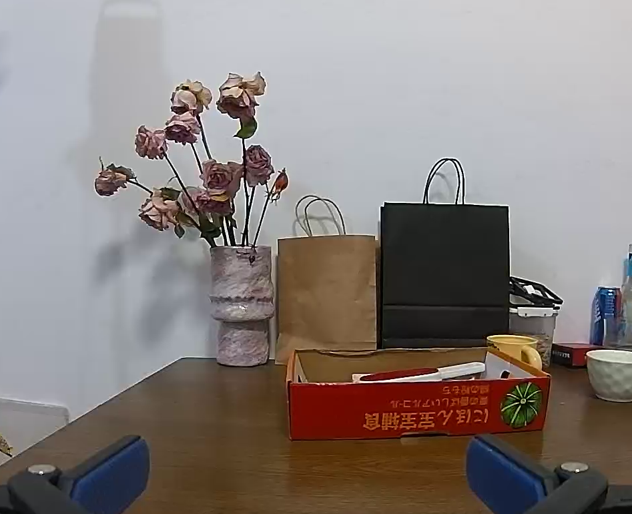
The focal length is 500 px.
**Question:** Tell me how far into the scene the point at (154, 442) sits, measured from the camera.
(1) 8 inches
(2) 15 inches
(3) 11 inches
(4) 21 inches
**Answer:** (4) 21 inches

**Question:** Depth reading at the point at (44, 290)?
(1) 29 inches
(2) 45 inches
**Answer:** (2) 45 inches

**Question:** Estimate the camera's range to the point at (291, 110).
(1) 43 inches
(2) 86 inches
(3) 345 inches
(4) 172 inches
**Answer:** (1) 43 inches

